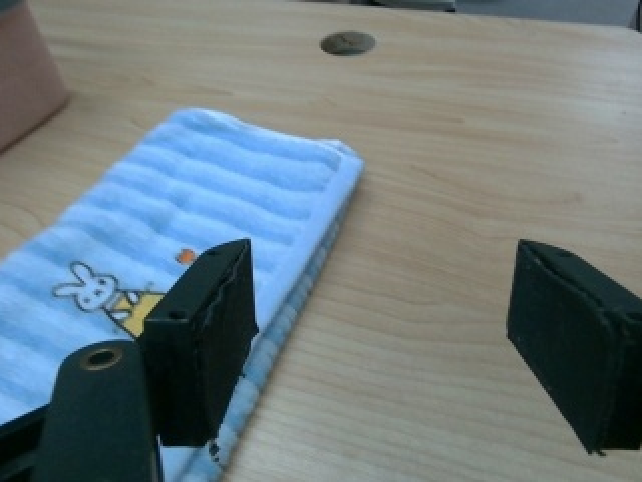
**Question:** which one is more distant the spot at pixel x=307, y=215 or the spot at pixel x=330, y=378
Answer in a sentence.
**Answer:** In terms of distance to the camera, between the spot at pixel x=307, y=215 and the spot at pixel x=330, y=378 the larger belongs to the spot at pixel x=307, y=215.

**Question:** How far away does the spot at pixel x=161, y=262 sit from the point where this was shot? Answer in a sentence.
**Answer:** The camera is separated from the spot at pixel x=161, y=262 by 21.0 cm.

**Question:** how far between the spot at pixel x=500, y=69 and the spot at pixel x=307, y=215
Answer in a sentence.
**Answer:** The distance of the spot at pixel x=500, y=69 from the spot at pixel x=307, y=215 is about 22.5 cm.

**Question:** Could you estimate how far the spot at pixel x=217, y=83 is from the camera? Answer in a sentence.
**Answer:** The spot at pixel x=217, y=83 has a depth from the camera of 35.4 cm.

